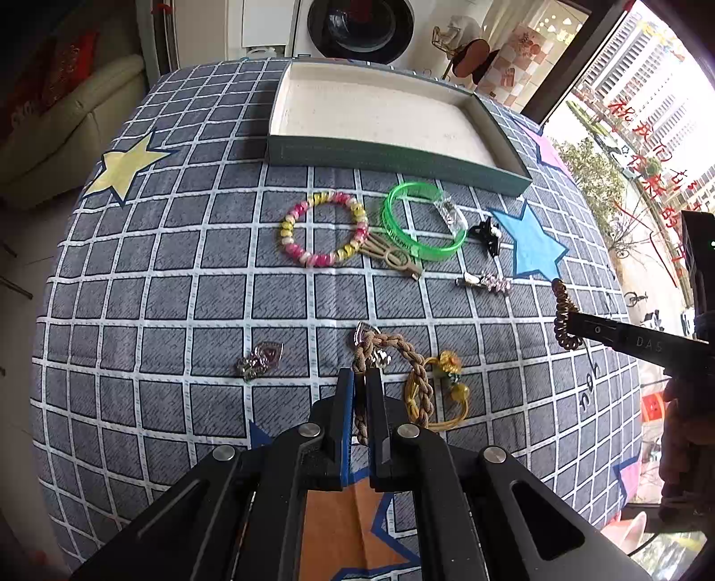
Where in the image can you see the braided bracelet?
(402, 353)

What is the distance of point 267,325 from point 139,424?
0.122 metres

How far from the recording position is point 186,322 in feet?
0.537

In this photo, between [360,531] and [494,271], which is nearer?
[360,531]

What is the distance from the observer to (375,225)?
222 mm

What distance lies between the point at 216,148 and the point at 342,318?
0.218 metres

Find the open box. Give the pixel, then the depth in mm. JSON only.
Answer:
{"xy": [393, 154], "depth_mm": 224}

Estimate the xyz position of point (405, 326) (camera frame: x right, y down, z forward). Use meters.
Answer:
(0.033, 0.015, 0.196)

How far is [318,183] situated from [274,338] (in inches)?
5.57

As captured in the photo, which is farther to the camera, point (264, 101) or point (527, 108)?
point (527, 108)

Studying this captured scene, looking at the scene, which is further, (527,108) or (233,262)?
(527,108)

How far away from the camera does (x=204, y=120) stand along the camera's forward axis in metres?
0.231

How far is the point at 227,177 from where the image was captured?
8.28 inches

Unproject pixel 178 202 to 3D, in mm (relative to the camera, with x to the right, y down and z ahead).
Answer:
(-160, -90, 192)

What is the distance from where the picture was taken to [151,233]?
17.7 cm

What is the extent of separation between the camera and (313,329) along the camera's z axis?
0.181 meters

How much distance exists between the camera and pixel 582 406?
21.0 cm

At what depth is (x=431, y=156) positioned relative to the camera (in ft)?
0.744

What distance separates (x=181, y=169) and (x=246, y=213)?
0.102 meters
